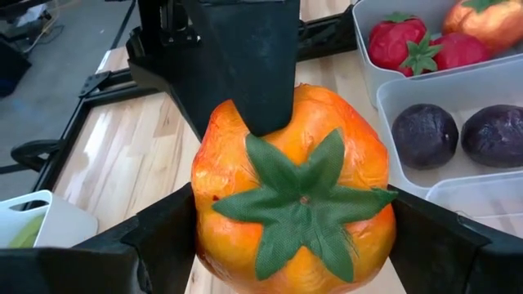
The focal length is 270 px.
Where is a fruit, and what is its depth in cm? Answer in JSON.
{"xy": [274, 253], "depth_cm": 7.1}
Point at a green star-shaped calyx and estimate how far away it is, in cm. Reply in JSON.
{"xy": [304, 207], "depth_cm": 7.2}
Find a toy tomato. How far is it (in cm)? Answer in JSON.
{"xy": [487, 20], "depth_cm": 28.6}
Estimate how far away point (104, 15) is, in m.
3.18
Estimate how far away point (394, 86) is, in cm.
27.8
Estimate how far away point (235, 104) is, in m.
0.07
